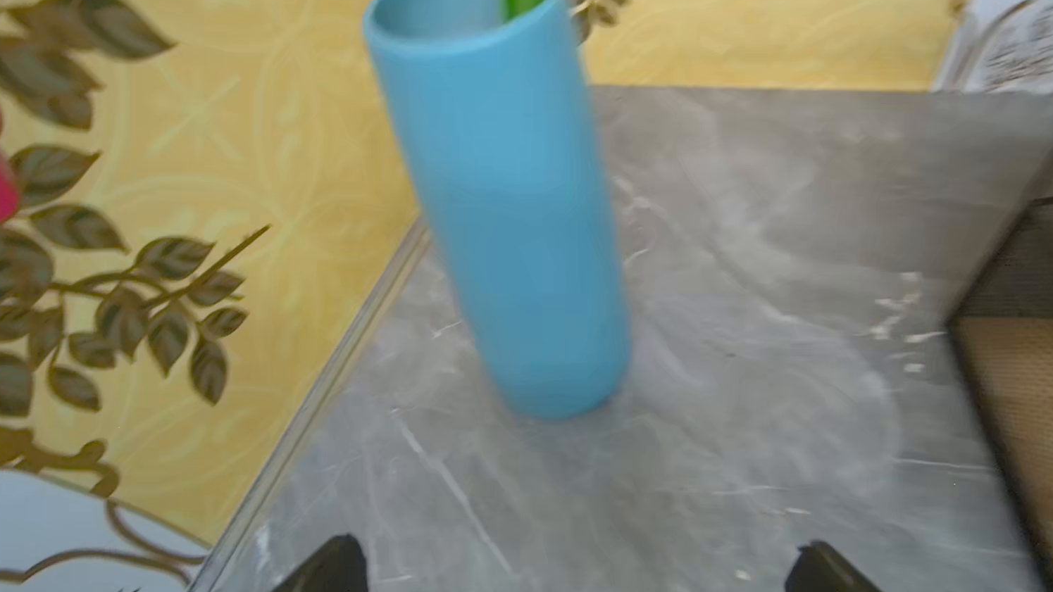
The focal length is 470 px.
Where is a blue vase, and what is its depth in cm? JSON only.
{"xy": [482, 79], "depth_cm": 16.1}
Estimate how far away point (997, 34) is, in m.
0.40
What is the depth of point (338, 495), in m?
0.29
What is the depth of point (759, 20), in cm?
44.8
